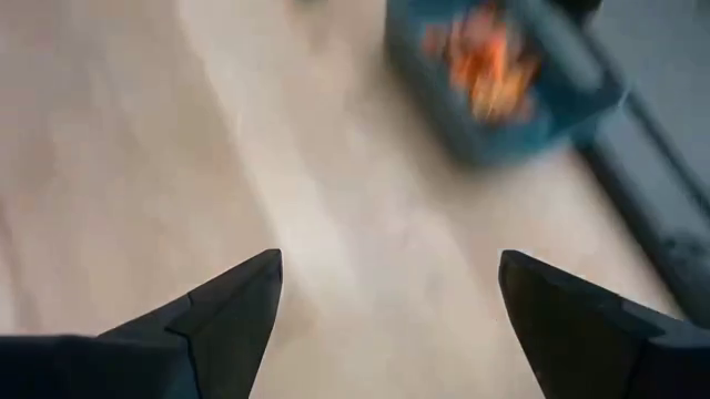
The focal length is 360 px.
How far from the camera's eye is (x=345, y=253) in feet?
1.014

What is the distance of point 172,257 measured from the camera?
0.292 m

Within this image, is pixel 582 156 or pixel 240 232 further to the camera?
pixel 582 156

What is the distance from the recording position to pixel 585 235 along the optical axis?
337 millimetres

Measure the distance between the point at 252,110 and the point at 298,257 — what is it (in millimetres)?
145

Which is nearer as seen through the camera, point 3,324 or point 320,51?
point 3,324

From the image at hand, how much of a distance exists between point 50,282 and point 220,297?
0.976 ft

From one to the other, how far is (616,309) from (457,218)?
264 millimetres

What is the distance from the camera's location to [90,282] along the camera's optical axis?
0.280 m

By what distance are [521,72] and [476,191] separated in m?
0.127

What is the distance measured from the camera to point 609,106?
28.7 cm

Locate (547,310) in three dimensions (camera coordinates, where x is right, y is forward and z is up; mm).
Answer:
(45, 83, -26)

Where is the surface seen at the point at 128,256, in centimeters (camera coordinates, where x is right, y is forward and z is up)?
(-18.5, 28.8, -4.5)

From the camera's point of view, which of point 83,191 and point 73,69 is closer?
point 83,191

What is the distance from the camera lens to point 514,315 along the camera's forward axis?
97 millimetres

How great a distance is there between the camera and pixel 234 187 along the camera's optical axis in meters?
0.313

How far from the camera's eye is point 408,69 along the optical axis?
1.084ft

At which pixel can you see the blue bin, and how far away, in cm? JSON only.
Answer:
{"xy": [500, 67], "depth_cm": 33.3}
